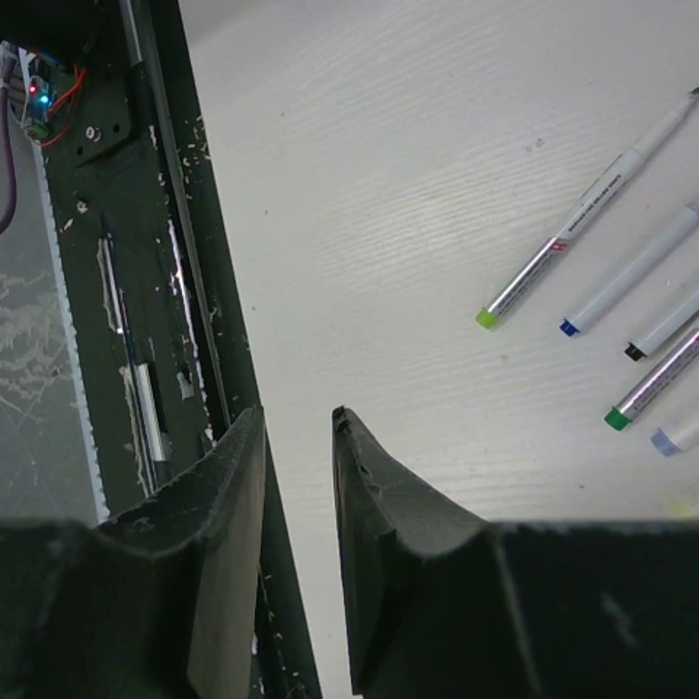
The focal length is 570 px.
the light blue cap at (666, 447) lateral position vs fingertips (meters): right: 0.157
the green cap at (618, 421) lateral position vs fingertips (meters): right: 0.141
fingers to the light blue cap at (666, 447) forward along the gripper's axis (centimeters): 3.9
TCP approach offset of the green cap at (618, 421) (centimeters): 5.2
